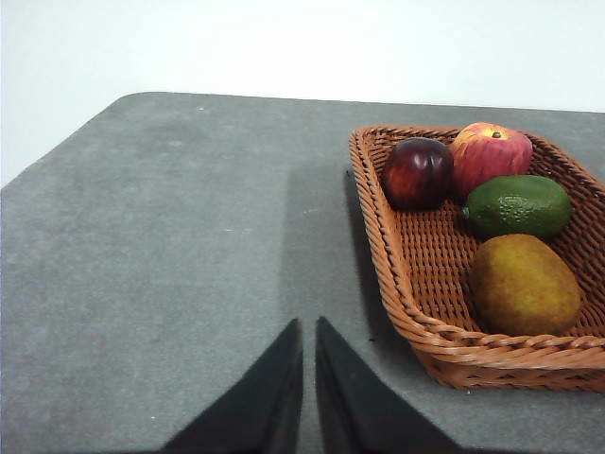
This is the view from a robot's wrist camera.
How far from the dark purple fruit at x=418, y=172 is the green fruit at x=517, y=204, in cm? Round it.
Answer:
8
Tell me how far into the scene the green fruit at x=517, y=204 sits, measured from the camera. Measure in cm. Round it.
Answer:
33
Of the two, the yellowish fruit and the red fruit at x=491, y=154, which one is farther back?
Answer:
red fruit
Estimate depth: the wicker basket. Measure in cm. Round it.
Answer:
21
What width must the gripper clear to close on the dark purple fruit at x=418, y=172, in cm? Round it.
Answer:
6
